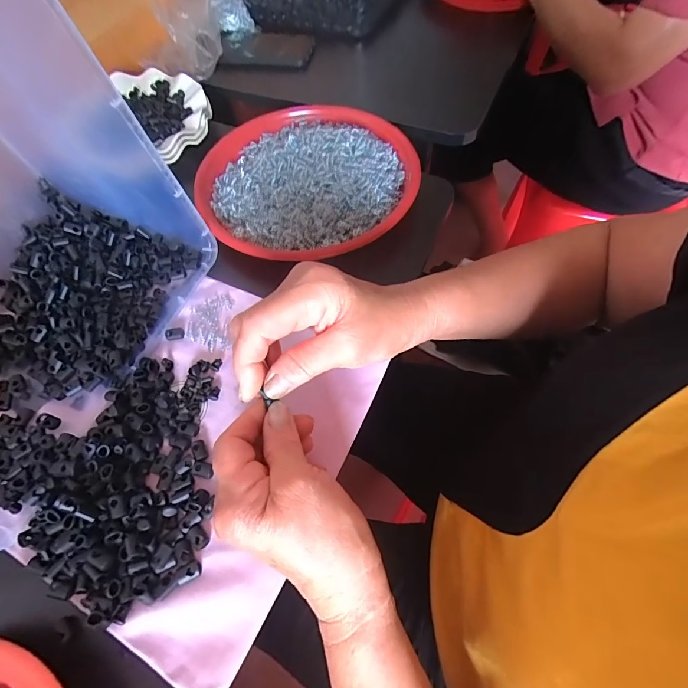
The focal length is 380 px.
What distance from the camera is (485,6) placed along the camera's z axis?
0.60m

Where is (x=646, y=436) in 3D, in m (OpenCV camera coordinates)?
(0.151, 0.046, 0.189)

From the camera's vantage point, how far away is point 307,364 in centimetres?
23.5

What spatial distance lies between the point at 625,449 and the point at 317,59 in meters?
0.67

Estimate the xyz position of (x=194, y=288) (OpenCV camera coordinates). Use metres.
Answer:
(-0.148, -0.055, 0.375)

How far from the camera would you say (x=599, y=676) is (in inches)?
5.95

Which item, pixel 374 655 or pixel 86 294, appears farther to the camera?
pixel 86 294

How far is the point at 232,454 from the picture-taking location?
223mm

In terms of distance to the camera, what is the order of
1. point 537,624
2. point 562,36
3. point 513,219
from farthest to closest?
point 513,219 → point 562,36 → point 537,624

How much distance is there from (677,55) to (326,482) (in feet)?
2.29

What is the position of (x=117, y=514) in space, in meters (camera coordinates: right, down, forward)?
(-0.156, 0.117, 0.262)

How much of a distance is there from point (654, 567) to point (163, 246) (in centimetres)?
42.6

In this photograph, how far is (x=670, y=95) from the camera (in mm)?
567

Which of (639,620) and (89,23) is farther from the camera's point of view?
(89,23)

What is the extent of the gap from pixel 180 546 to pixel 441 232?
1036mm

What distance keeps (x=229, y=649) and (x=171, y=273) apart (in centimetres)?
30.7

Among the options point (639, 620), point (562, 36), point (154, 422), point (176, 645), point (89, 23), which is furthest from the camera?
point (562, 36)

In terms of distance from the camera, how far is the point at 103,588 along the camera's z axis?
24.8 centimetres

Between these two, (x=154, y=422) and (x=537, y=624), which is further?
(x=154, y=422)

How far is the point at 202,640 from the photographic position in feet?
0.79

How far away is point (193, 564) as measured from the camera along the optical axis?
25.7 cm

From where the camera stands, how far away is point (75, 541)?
9.99 inches

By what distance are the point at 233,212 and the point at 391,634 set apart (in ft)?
1.26
